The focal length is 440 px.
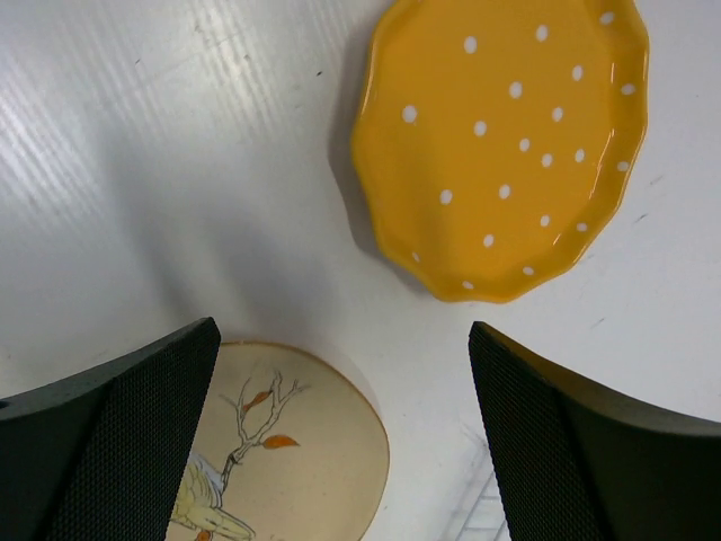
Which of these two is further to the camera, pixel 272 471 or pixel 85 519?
pixel 272 471

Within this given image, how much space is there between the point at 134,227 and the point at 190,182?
3.1 cm

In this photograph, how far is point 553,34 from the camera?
0.770 ft

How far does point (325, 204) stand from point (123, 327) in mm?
111

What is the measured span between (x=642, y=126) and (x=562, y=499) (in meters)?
0.264

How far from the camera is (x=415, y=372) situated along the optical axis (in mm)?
283

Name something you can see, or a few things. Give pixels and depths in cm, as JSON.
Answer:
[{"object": "beige plate", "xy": [293, 451], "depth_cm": 25.7}, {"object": "orange-yellow dotted plate", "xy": [507, 147], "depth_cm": 24.7}]

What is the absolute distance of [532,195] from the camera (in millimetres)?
264

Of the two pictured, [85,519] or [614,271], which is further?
[614,271]

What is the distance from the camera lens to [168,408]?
0.112 m

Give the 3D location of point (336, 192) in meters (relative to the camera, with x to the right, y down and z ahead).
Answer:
(-0.011, -0.041, 0.222)

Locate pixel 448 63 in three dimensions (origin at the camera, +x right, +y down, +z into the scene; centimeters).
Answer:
(4.5, -10.4, 21.7)

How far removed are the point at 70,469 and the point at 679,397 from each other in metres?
0.522

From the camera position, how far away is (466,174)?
0.242 meters

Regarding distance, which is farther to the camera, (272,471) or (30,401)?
(272,471)

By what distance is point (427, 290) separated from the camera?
0.264 meters

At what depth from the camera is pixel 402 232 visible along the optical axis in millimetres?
235

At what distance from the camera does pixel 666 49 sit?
278 millimetres
